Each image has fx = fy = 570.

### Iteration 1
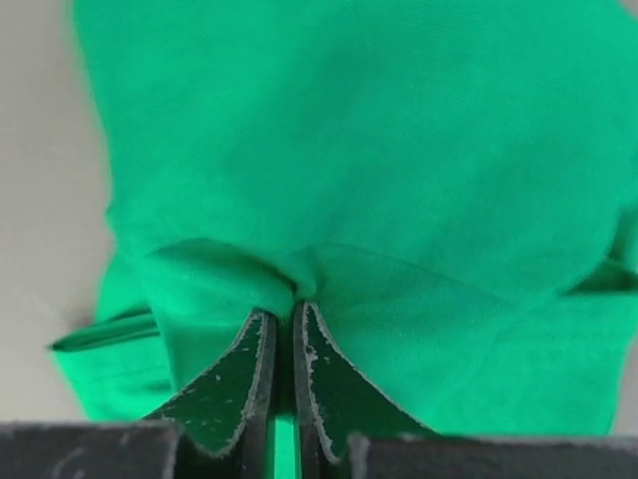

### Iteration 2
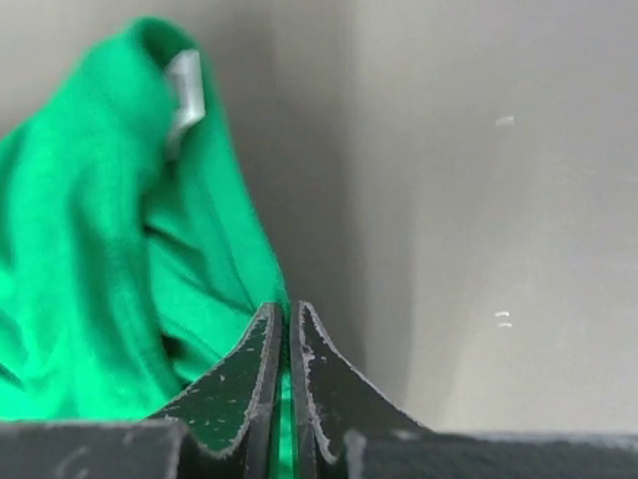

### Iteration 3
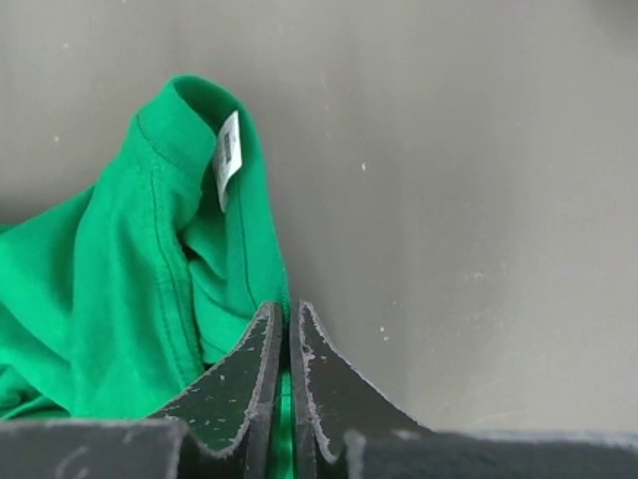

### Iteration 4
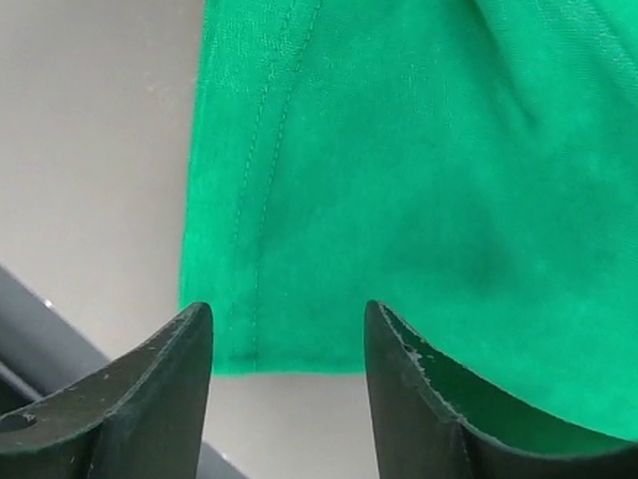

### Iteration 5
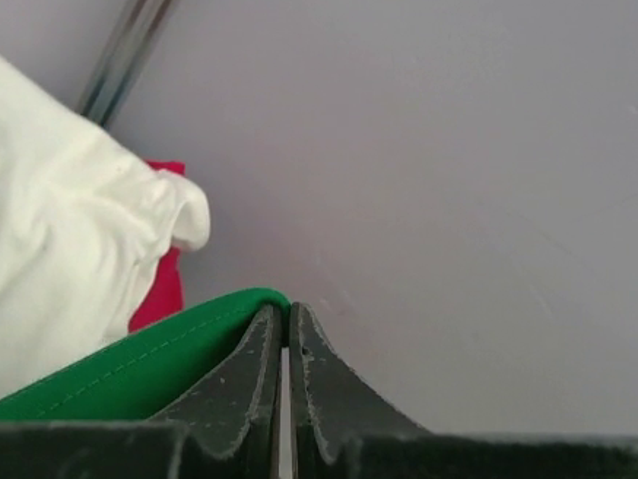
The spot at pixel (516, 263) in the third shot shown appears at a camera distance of 29.2 centimeters.
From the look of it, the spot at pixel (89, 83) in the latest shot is 60.6 centimeters from the camera.
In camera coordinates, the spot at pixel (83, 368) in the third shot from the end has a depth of 23.4 centimeters.
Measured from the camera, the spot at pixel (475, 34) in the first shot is 14.9 centimeters away.
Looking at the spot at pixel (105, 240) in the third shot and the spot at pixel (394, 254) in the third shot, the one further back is the spot at pixel (394, 254) in the third shot.
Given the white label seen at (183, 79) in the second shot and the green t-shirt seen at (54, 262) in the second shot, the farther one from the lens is the green t-shirt.
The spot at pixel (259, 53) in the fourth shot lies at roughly 14.4 centimeters from the camera.
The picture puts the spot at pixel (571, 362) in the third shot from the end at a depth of 29.4 centimeters.
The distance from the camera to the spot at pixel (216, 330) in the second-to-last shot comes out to 16.7 centimeters.
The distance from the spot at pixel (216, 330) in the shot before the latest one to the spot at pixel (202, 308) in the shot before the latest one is 3.3 centimeters.
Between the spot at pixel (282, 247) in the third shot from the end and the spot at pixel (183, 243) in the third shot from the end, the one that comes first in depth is the spot at pixel (183, 243) in the third shot from the end.
